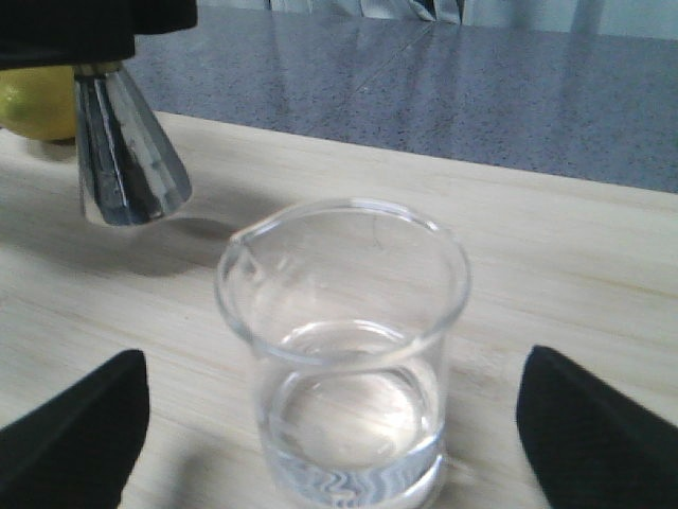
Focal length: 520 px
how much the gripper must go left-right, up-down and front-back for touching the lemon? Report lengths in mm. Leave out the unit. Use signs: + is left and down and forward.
[150, -49, 173]
